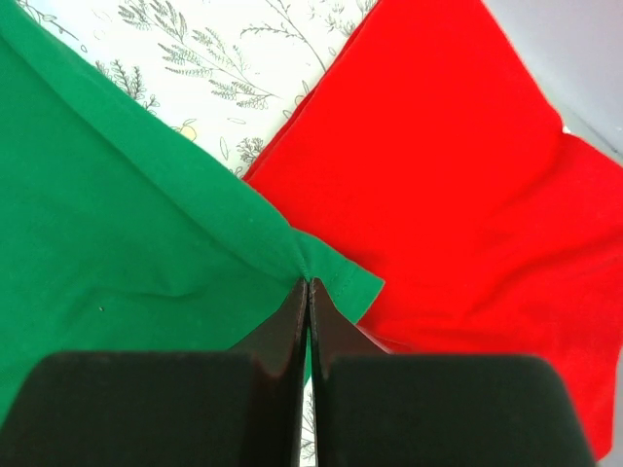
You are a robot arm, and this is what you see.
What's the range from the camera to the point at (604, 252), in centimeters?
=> About 24 cm.
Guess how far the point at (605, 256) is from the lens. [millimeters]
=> About 245 mm.
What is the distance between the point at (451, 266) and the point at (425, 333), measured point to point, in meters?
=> About 0.04 m.
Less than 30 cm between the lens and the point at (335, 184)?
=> Yes.
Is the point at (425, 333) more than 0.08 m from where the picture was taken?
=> Yes.
